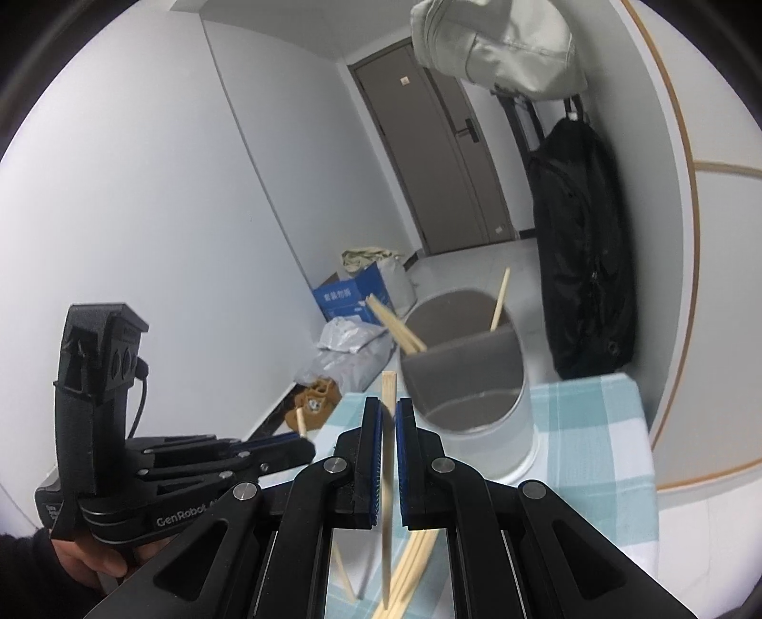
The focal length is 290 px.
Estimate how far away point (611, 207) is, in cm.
29.5
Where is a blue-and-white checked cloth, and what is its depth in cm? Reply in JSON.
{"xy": [594, 456], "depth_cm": 23.0}
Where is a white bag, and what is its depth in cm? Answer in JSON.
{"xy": [395, 278], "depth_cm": 162.9}
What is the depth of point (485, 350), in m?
0.252
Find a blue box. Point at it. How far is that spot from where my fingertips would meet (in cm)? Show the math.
Where the fingertips would meet: at (393, 412), depth ≈ 12.9 cm
Blue box: at (345, 297), depth ≈ 143.0 cm
Forward = object depth - fingertip depth = 143.0 - 12.9 = 130.1 cm
Right of the fingertips ≈ -22.4 cm
Down from the fingertips ≈ -20.1 cm
Straight-line distance = √(forward² + right² + down²) = √(130.1² + (-22.4)² + (-20.1)²) = 133.5 cm
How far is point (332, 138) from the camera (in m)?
1.747
